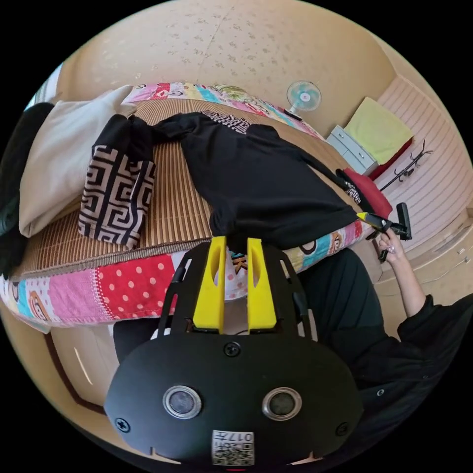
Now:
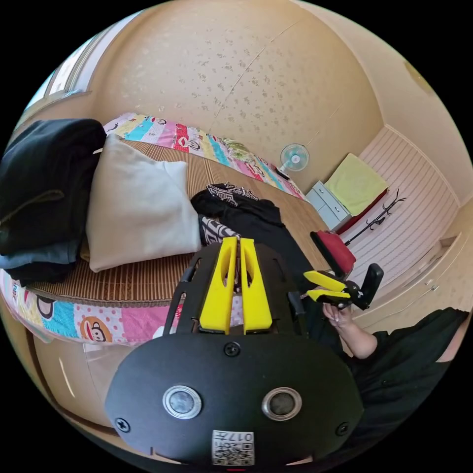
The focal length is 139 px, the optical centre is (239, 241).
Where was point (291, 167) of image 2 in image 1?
[302, 107]
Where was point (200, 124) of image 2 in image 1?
[185, 78]
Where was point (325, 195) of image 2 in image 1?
[346, 140]
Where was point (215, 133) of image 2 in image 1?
[204, 82]
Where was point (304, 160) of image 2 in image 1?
[315, 98]
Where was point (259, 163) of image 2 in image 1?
[262, 104]
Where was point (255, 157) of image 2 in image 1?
[257, 99]
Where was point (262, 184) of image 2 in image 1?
[266, 119]
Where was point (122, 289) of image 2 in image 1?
[51, 253]
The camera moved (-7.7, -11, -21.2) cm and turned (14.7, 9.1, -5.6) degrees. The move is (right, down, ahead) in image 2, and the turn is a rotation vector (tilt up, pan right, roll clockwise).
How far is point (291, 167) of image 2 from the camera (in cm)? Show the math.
In image 1: (302, 107)
Lens distortion: too large to triangulate
Depth: about 167.3 cm
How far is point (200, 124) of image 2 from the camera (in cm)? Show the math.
In image 1: (185, 78)
Lens distortion: too large to triangulate
Depth: about 122.4 cm
